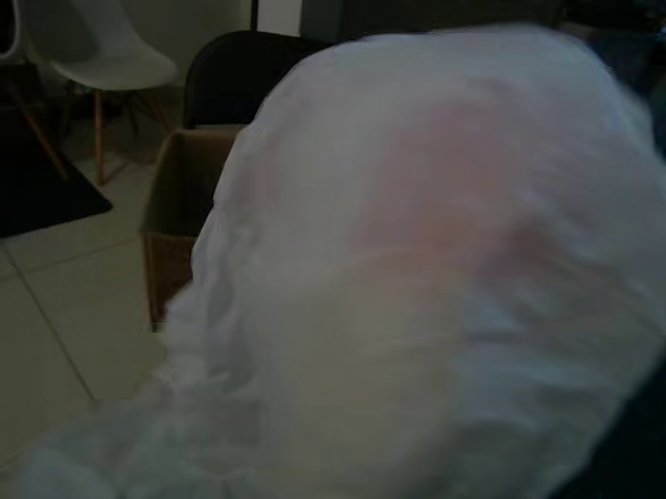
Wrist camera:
Along the viewing direction, how far away is the surface at 95,372?
a: 18 in b: 9 in c: 76 in d: 37 in
d
How far back from the lens is the surface at 74,364?
a: 10 in b: 37 in c: 24 in d: 15 in
b
Estimate the camera's range to the surface at 159,271.
a: 20 in b: 34 in
a
If I'm looking through this camera, how far away is the surface at 186,148?
a: 19 in b: 28 in c: 44 in
b
At what distance from the camera does the surface at 39,296 appear?
a: 20 in b: 42 in
b
What distance separates the surface at 37,319 from the camera?
a: 40 in b: 75 in
a
